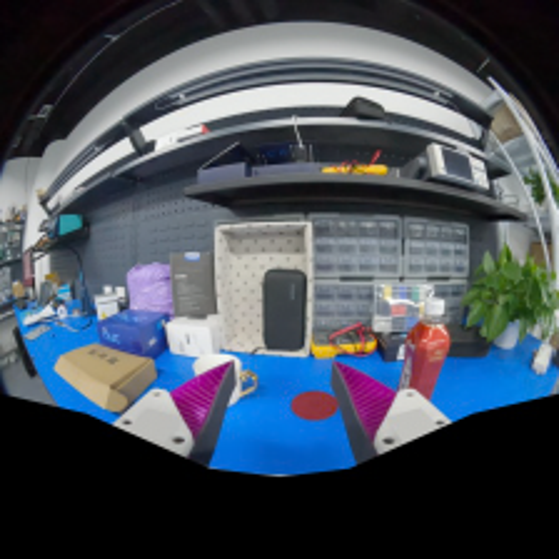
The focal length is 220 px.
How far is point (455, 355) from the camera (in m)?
0.417
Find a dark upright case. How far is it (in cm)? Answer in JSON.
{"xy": [283, 310], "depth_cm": 55.0}
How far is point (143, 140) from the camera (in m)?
0.750
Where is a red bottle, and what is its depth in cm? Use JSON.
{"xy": [427, 353], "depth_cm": 21.3}
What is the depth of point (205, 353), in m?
0.545
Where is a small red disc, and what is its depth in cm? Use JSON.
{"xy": [313, 403], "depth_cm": 36.0}
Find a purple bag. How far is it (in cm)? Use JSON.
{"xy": [150, 288], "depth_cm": 62.4}
